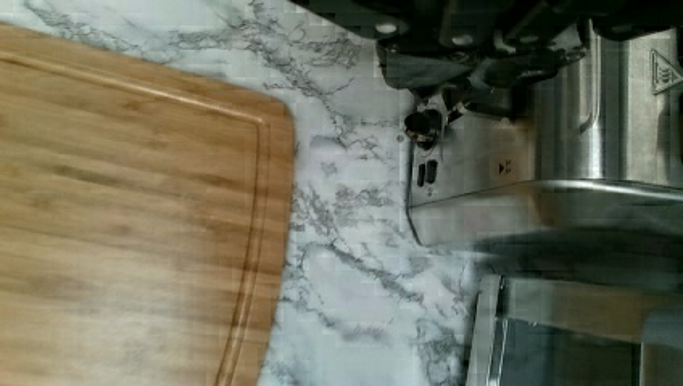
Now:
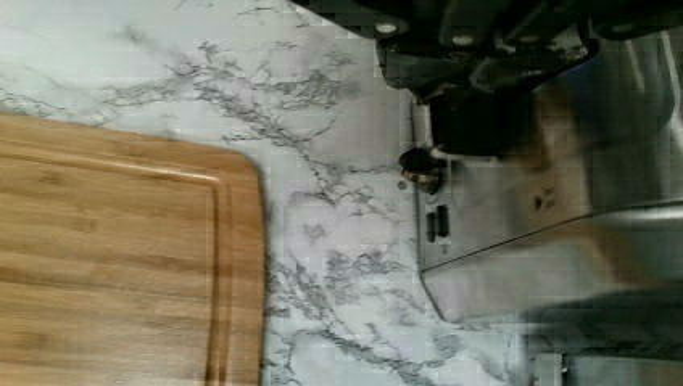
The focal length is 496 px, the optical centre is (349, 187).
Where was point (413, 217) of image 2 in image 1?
[405, 165]
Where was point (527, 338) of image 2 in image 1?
[478, 265]
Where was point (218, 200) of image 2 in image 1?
[260, 136]
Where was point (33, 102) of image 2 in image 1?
[111, 37]
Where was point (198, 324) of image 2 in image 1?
[240, 229]
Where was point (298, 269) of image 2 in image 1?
[314, 196]
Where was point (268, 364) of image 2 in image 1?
[286, 264]
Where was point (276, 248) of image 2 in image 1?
[298, 178]
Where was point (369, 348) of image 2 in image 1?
[361, 260]
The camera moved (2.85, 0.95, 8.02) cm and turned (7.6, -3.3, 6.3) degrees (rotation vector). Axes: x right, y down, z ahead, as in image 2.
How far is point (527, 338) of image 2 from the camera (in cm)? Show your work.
Match in image 1: (478, 265)
Lens distortion: small
With the camera's turn undone = (478, 265) rotated by (-7.6, 3.3, -6.3) degrees = (525, 319)
Shift in y = 319 − 338 = -19 px
Pixels from centre = 319 − 187 = 132 px
Depth = (focal length × move down − pixels from centre × move ahead) / shift = (496 × 0.95 − 132 × 8.02) / (-19) = (471.2 − 1058.64) / (-19) = -587.44 / (-19) = 30.9 cm
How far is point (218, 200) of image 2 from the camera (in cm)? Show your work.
Match in image 1: (260, 136)
Lens distortion: small
With the camera's turn undone = (260, 136) rotated by (-7.6, 3.3, -6.3) degrees = (288, 210)
Shift in x = 288 − 218 = 70 px
Pixels from centre = 288 − 349 = -61 px
Depth = (focal length × move right − pixels from centre × move ahead) / shift = (496 × 2.85 − (-61) × 8.02) / 70 = (1413.6 − (-489.22)) / 70 = 1902.82 / 70 = 27.2 cm
